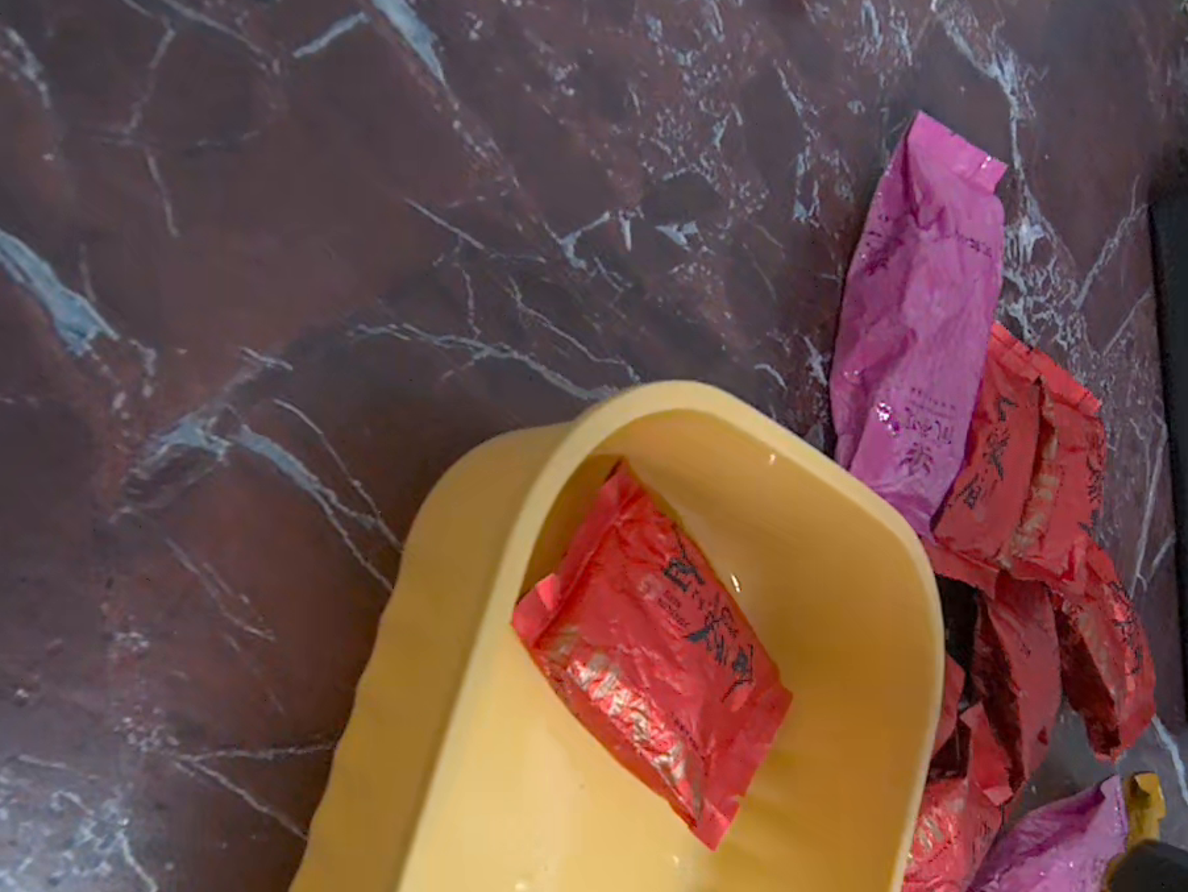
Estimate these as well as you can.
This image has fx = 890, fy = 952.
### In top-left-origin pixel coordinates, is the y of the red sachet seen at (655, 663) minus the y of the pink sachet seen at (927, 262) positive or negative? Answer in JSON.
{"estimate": "positive"}

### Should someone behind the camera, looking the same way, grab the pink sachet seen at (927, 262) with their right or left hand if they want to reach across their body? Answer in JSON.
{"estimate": "left"}

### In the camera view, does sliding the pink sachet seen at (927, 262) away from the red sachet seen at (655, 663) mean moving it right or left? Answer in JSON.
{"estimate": "right"}

